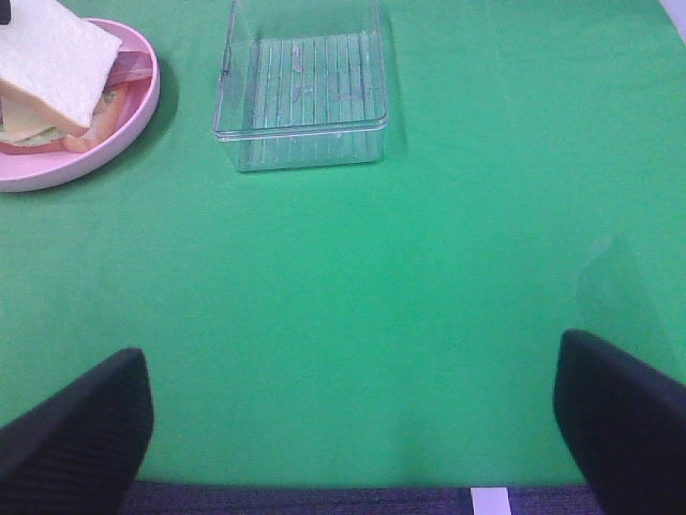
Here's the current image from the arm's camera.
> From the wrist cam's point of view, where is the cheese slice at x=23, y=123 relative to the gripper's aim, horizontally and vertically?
25.9 cm to the left and 0.0 cm up
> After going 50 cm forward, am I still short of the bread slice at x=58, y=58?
No
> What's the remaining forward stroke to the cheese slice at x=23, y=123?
Around 35.9 cm
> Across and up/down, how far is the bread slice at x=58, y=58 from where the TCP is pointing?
22.3 cm to the left and 5.2 cm up
